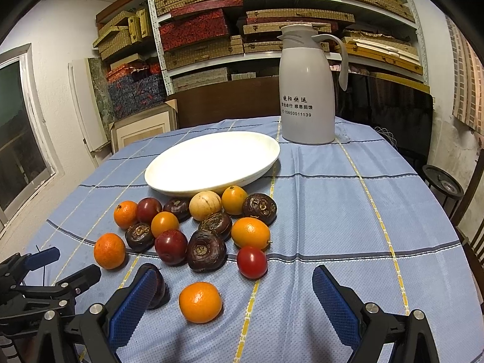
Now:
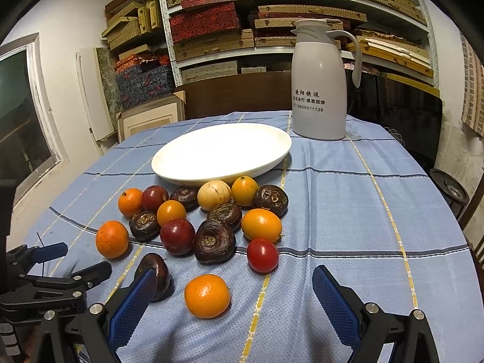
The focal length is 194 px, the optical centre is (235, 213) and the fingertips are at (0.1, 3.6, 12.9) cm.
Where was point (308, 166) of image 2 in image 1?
[297, 172]
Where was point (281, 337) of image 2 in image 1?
[271, 339]
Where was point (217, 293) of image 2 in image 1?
[208, 299]
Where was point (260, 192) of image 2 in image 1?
[248, 201]
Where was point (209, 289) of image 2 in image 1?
[201, 296]
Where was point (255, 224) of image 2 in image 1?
[243, 232]
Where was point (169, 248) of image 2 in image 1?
[164, 258]
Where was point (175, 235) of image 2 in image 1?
[169, 246]
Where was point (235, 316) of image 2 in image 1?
[227, 320]
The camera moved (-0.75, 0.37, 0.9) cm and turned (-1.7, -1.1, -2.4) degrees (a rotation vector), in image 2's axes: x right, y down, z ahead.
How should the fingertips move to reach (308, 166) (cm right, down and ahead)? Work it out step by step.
In image 1: (297, 172)
Lens distortion: small
With the camera's turn undone = (297, 172) rotated by (1.7, 1.1, 2.4) degrees = (303, 168)
Disparity in x = 303 - 308 = -5 px, too small to triangulate
Depth by eye: about 30.1 cm
Right of the camera: about 12.1 cm
Down from the camera: about -7.9 cm
From the fingertips = (right, down, depth) - fingertips = (12.1, -7.9, 30.1) - (0.1, 3.6, 12.9) = (12.0, -11.5, 17.2) cm
Is that point where the fingertips would close? no
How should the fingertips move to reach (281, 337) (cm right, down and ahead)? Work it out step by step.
In image 1: (271, 339)
Lens distortion: too large to triangulate
Depth by eye: about 12.3 cm
Right of the camera: about 3.5 cm
Down from the camera: about 9.5 cm
From the fingertips = (right, down, depth) - fingertips = (3.5, 9.5, 12.3) - (0.1, 3.6, 12.9) = (3.4, 5.9, -0.6) cm
Is that point where the fingertips would close? no
